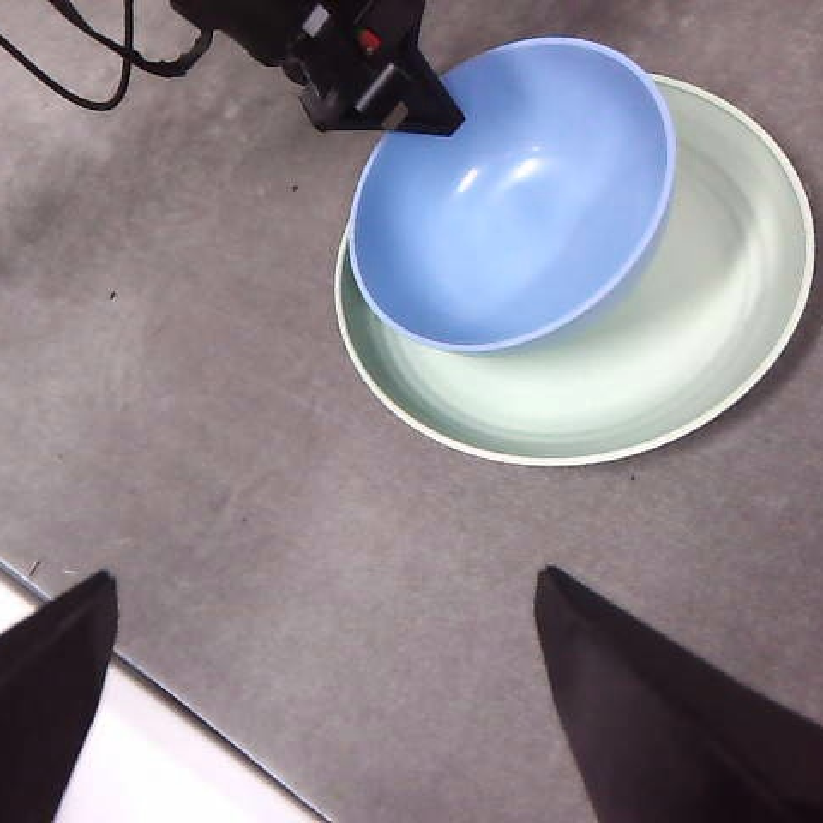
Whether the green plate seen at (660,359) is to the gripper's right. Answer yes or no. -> yes
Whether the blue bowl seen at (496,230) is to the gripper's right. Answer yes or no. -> yes
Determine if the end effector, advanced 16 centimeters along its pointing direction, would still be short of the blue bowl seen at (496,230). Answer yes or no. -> yes
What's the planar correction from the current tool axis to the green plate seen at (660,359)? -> 143 millimeters right; 28 millimeters down
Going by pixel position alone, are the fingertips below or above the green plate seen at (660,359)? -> below
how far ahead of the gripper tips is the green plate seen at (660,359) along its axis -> 213 millimeters
